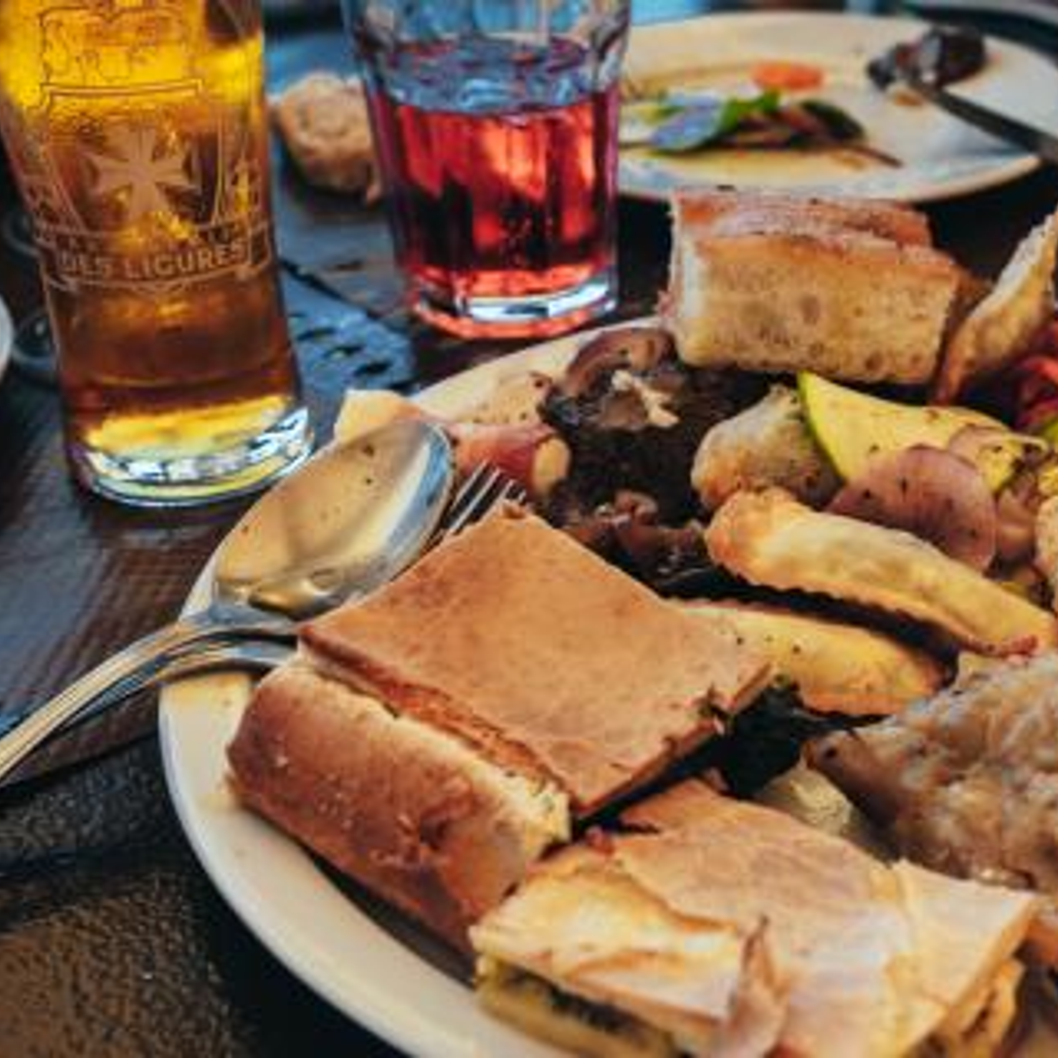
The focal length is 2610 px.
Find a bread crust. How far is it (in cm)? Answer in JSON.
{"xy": [543, 659], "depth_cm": 50.7}
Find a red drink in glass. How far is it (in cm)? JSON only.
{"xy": [497, 180], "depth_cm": 70.9}
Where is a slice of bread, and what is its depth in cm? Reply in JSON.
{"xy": [808, 285], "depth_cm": 61.3}
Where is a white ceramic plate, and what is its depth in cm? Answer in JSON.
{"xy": [848, 87], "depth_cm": 90.0}
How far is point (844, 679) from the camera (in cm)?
54.5
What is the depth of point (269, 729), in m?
0.498
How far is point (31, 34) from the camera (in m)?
0.569
